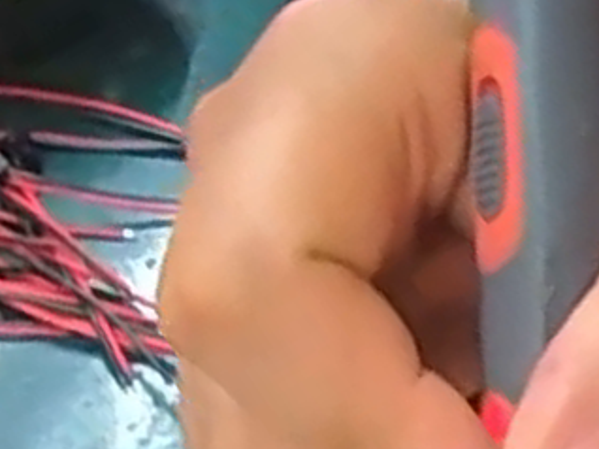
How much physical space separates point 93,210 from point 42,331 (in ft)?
0.152

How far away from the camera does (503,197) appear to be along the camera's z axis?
167 mm

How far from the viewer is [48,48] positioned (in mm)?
423

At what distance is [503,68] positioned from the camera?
0.169 meters

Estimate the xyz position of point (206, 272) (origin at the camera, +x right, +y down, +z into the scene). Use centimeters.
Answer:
(-1.0, 0.5, 15.3)

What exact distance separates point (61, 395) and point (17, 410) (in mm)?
10

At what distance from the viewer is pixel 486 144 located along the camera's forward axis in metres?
0.171

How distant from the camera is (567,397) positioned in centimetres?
15.0

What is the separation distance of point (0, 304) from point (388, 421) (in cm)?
21.1

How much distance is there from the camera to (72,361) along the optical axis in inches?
12.99

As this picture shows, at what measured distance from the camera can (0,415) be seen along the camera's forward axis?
31.8 cm

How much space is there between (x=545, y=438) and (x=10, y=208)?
244 millimetres

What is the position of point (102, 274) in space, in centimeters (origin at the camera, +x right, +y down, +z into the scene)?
(-4.9, 1.2, 35.1)

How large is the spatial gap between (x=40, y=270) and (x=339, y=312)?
21.1cm

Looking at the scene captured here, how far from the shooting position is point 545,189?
0.545 feet

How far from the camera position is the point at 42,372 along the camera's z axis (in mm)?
328

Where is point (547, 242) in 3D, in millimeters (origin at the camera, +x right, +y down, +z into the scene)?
(29, 2, 165)
